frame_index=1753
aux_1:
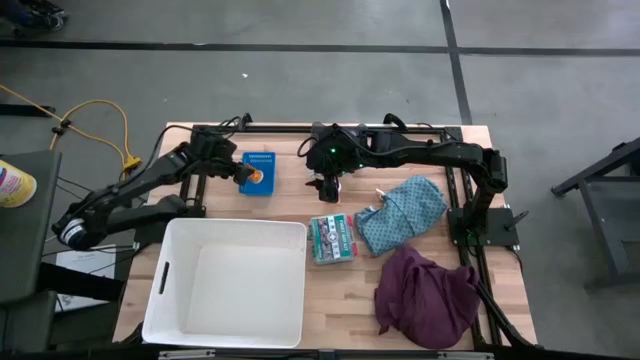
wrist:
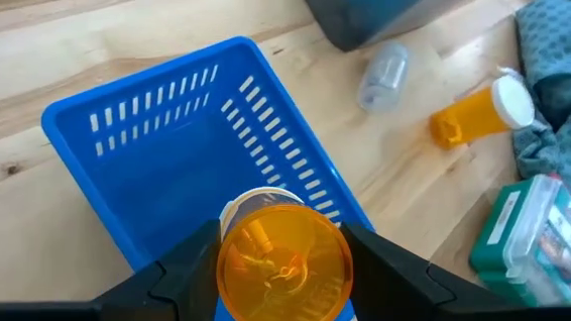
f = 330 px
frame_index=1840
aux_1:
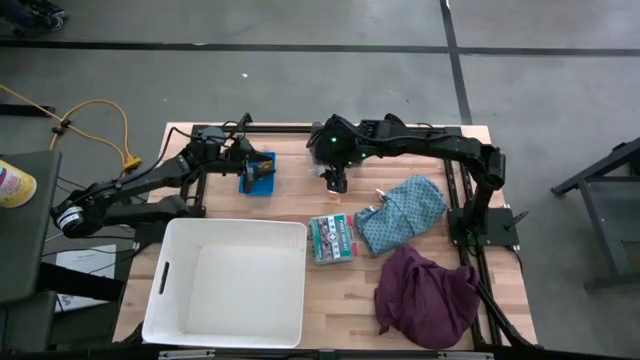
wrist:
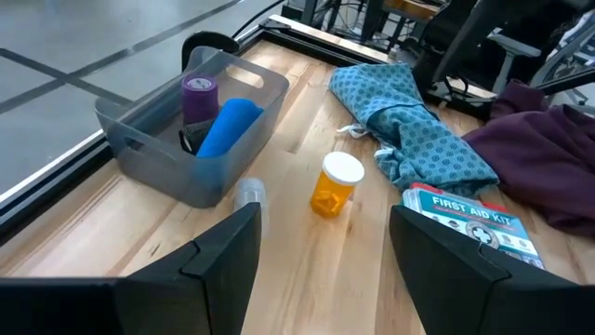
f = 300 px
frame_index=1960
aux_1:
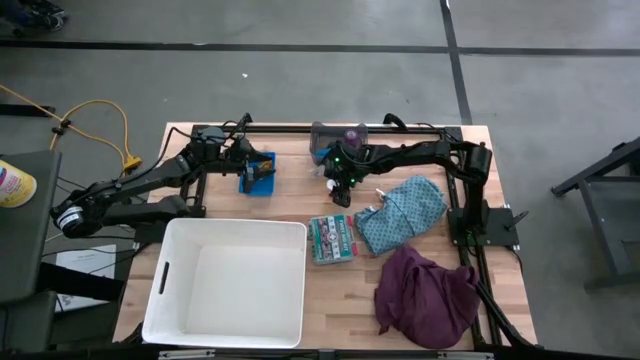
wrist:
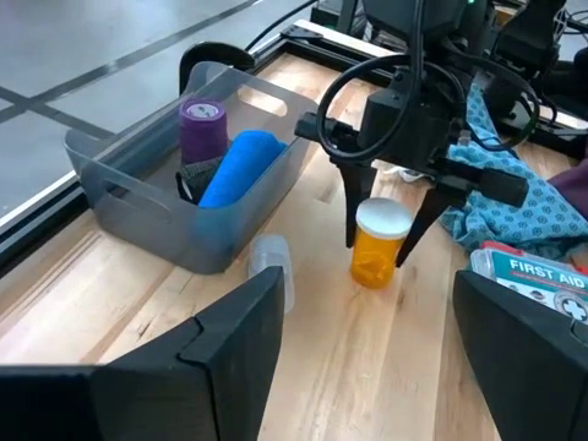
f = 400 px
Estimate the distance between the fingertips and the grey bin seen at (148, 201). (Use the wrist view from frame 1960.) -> 21.5 cm
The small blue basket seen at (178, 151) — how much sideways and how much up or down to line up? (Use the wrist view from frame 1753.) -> left: 5.5 cm; up: 0.5 cm
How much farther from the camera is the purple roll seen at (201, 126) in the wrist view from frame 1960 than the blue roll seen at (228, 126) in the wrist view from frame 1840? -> 5.6 cm
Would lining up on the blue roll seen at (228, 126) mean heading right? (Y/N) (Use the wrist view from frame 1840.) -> N
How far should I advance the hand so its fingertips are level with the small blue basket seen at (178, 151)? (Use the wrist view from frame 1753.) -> 10.2 cm
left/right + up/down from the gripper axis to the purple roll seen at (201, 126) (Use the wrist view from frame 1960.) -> left: 13.8 cm; up: 1.4 cm
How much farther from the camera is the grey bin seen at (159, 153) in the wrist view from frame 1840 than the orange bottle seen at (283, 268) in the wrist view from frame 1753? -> 18.0 cm
